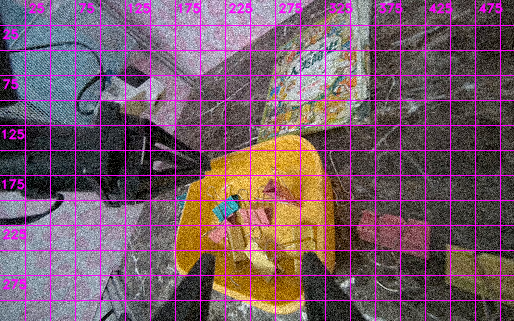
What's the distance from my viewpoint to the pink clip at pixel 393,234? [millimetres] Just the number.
155
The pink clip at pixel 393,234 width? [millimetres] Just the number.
28
